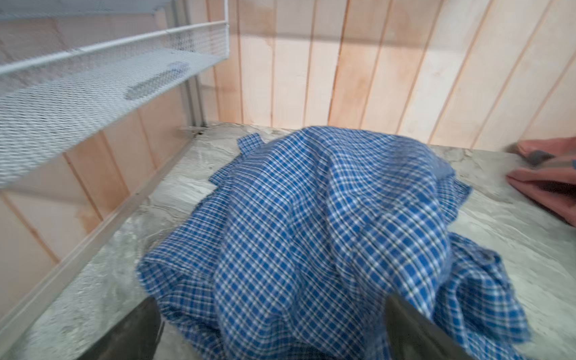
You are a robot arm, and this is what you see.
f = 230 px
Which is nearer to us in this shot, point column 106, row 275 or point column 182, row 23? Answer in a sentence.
Of point column 182, row 23 and point column 106, row 275, the one nearer the lens is point column 106, row 275.
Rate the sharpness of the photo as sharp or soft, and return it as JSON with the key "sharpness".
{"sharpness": "soft"}
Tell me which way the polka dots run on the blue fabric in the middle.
The blue fabric has a white checked pattern, not polka dots.
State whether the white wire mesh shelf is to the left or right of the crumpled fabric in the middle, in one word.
Left
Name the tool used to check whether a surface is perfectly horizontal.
A spirit level
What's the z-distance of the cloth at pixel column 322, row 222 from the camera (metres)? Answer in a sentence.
In camera coordinates, the cloth at pixel column 322, row 222 has a depth of 0.147m.
